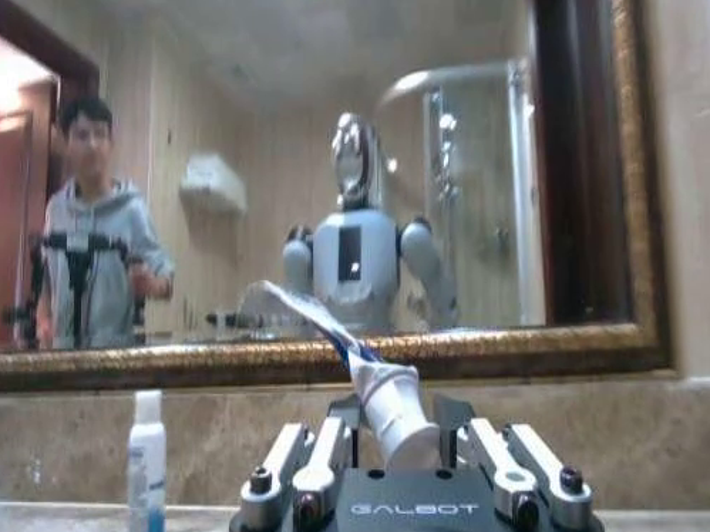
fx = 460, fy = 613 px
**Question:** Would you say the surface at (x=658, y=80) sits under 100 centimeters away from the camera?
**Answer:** Yep.

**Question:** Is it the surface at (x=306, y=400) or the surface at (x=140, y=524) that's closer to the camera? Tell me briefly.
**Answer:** The surface at (x=140, y=524) is closer to the camera.

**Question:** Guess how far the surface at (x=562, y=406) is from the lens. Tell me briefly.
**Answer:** Maybe 59.1 centimeters.

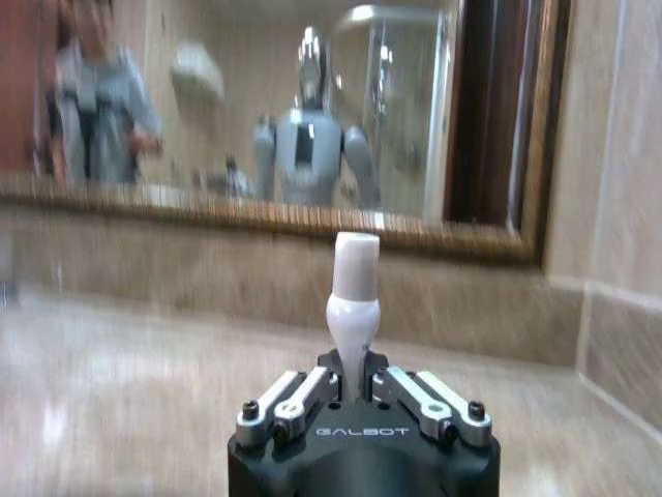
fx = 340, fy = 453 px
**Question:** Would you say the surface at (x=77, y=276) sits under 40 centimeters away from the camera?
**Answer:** Nope.

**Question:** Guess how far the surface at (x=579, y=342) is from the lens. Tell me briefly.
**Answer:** Maybe 58.1 centimeters.

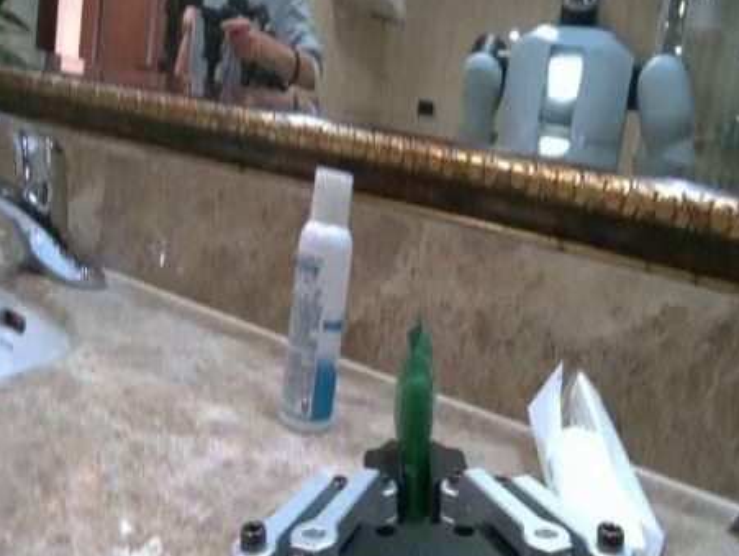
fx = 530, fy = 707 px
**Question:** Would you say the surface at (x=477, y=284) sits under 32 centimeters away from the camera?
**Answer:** Nope.

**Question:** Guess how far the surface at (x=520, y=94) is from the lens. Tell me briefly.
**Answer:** Maybe 124.4 centimeters.

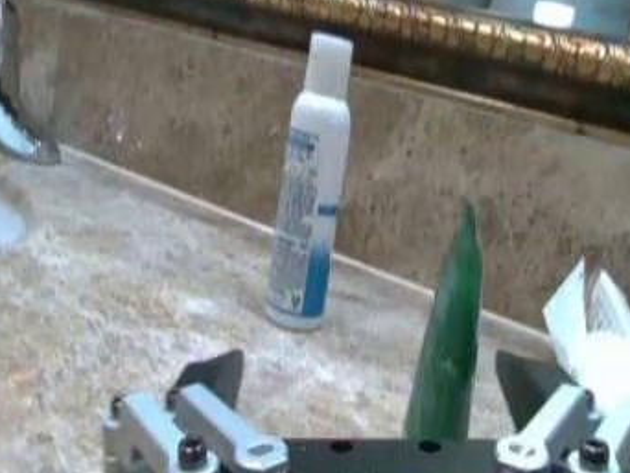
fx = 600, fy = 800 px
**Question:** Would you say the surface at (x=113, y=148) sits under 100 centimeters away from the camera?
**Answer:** Yep.

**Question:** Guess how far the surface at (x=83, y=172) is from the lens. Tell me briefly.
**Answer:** Maybe 62.1 centimeters.

